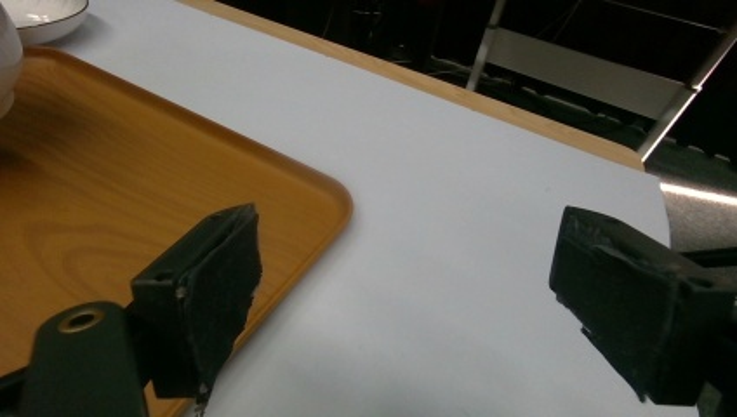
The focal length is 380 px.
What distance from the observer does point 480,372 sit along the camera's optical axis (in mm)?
205

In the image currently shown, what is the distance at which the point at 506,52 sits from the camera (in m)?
1.525

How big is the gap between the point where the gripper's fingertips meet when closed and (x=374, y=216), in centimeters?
17.0

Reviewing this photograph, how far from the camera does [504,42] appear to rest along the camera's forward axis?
1.502 m

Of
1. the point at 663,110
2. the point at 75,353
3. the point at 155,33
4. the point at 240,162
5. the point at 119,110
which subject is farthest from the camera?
the point at 663,110

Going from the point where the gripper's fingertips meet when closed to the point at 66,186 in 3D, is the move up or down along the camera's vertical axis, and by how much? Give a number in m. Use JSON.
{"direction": "up", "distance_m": 0.021}

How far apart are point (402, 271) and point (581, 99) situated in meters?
2.011

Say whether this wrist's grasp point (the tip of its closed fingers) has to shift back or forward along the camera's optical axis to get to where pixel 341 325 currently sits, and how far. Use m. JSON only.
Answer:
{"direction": "forward", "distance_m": 0.101}

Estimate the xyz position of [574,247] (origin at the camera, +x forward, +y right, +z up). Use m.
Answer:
(0.084, 0.046, -0.009)

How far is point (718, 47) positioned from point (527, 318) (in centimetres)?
156.6

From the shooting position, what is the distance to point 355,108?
0.396m

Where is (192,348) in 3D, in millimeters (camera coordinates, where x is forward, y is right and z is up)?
(64, -30, -24)

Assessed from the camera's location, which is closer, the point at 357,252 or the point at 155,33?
the point at 357,252

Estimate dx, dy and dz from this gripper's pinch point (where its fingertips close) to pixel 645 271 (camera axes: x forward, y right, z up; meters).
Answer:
(-0.046, 0.040, -0.005)

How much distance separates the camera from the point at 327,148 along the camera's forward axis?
33.5cm

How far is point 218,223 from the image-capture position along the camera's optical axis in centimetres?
8.0

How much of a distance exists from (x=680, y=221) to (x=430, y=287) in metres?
1.695

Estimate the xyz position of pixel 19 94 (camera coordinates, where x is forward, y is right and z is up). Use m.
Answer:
(0.323, -0.299, 0.098)

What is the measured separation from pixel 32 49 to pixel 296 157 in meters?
0.290

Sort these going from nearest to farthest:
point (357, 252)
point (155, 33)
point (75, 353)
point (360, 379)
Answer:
1. point (75, 353)
2. point (360, 379)
3. point (357, 252)
4. point (155, 33)

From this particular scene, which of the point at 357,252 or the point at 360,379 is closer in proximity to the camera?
the point at 360,379

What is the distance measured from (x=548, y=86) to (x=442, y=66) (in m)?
0.569

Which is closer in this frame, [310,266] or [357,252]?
[310,266]

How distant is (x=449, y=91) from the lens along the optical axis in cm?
49.5

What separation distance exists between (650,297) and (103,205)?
28.9cm

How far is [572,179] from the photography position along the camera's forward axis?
1.176 ft

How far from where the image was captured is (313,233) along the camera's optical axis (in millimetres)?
258
